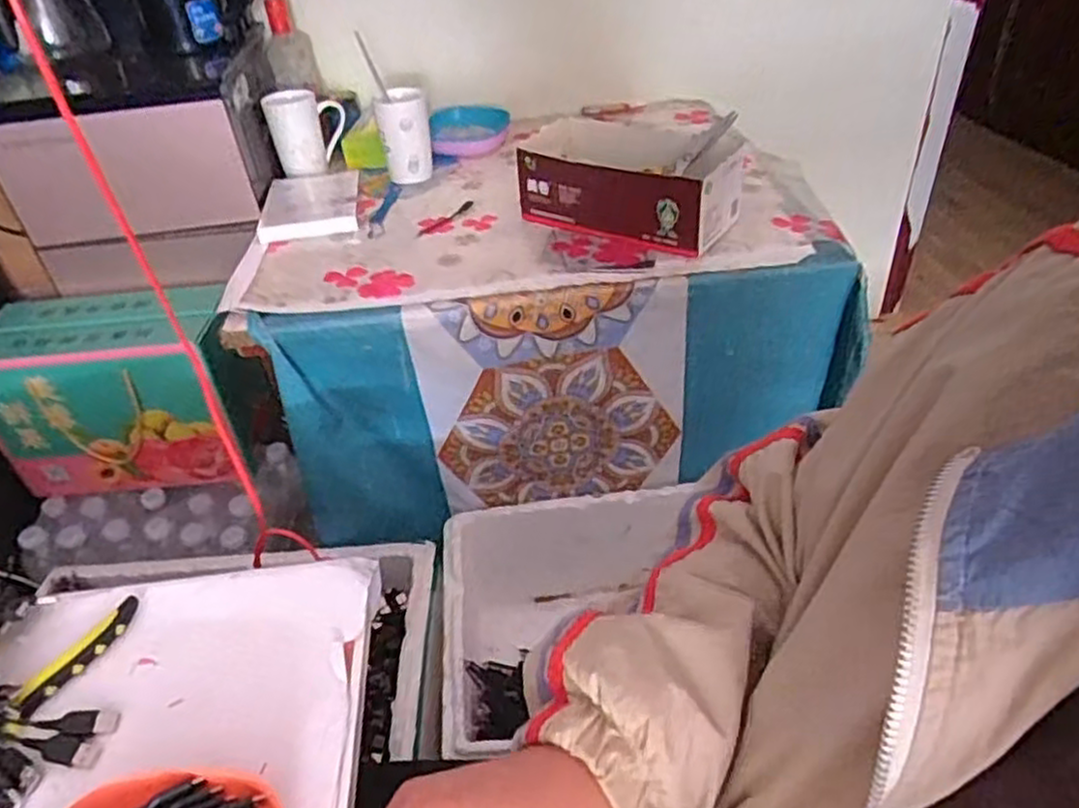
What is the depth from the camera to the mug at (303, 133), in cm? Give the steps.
Edge pixels: (303, 89), (303, 177)
Real span parallel to the image plane ≈ 13.3 cm
Apparent span = 177 - 89 = 88 px
Focal length ≈ 740 px
Depth = focal length * real span / apparent span = 740 * 13.3 / 88 = 111.8 cm
